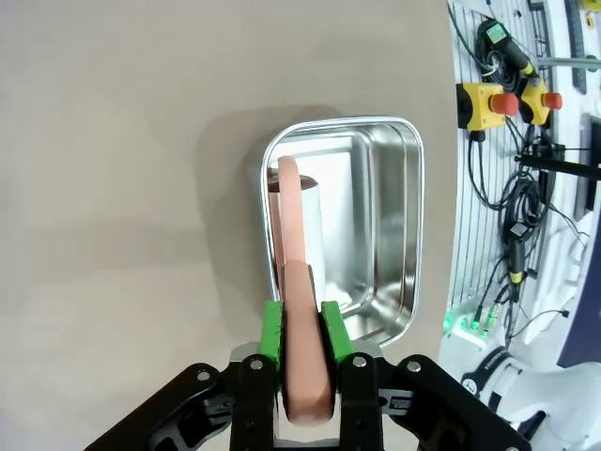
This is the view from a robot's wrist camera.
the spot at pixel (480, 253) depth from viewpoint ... 25.7 in.
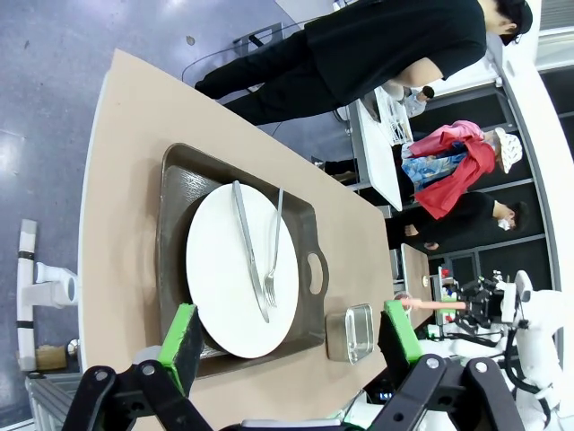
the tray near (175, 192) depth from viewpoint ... 16.0 in.
